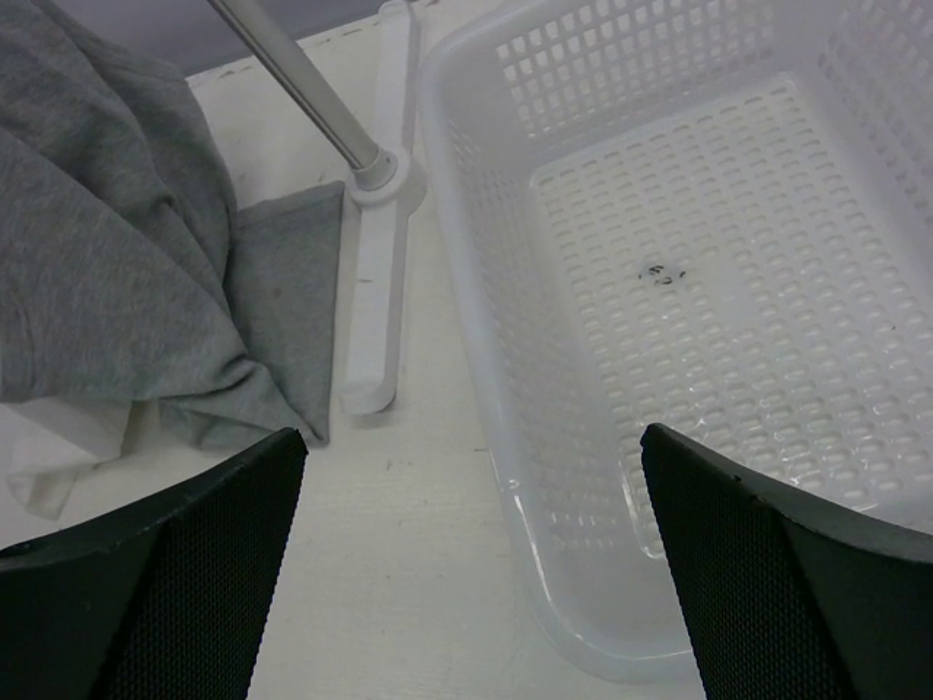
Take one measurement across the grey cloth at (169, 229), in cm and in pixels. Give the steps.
Real size ≈ 26.5 cm
Edge pixels: (169, 66), (169, 428)
Apparent size = 428 - 66 = 362 px
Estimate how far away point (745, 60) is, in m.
0.36
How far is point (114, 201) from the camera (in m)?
0.36
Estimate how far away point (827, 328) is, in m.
0.31
